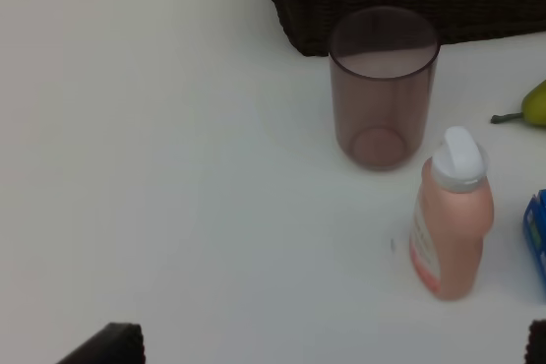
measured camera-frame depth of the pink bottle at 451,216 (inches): 10.0
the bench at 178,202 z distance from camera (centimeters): 35.1
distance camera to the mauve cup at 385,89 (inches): 11.6
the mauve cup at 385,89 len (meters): 0.089
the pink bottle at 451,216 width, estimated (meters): 0.037
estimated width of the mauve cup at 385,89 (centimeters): 5.3
